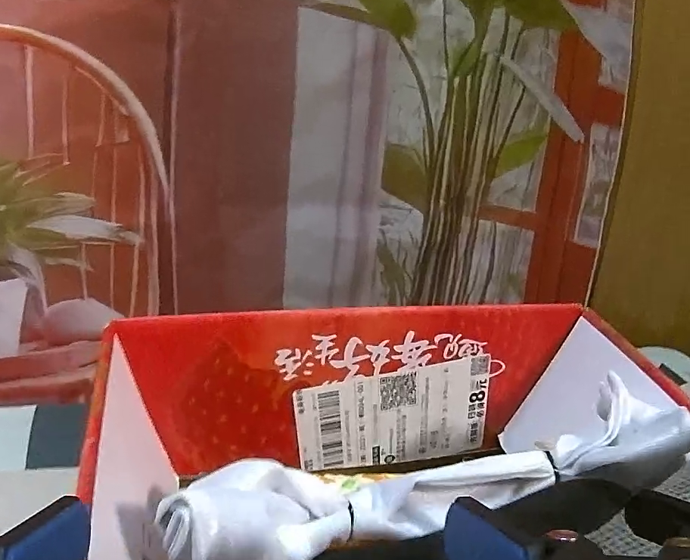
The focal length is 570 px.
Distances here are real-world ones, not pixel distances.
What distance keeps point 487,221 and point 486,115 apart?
11.9 centimetres

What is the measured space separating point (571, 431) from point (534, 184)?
1.144ft

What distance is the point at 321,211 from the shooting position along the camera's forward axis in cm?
56.5

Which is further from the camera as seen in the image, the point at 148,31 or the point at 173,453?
the point at 148,31

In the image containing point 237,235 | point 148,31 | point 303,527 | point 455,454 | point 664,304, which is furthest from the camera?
point 664,304

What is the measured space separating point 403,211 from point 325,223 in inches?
3.29

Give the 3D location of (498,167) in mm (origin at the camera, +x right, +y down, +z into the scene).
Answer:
(167, -125, 593)

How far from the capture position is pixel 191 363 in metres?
0.308

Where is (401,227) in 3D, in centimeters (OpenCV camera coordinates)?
(6.0, -5.6, 59.6)

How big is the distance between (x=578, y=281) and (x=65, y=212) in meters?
0.596

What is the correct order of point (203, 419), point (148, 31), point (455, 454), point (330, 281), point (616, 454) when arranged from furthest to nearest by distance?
point (330, 281) > point (148, 31) > point (455, 454) > point (203, 419) > point (616, 454)

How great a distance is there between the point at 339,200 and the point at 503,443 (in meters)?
0.291

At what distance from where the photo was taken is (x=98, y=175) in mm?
481

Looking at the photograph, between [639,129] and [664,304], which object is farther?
[664,304]

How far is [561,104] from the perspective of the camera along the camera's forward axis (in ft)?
1.918

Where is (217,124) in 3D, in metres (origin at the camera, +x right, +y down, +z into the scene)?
(-0.112, -0.145, 0.497)

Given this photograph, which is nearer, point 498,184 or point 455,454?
point 455,454

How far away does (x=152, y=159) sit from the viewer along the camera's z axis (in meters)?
0.491

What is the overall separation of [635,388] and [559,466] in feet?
0.275

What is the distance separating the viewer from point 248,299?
583mm

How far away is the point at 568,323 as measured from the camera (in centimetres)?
37.2

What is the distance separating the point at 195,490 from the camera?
7.42 inches

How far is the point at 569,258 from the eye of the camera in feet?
2.191
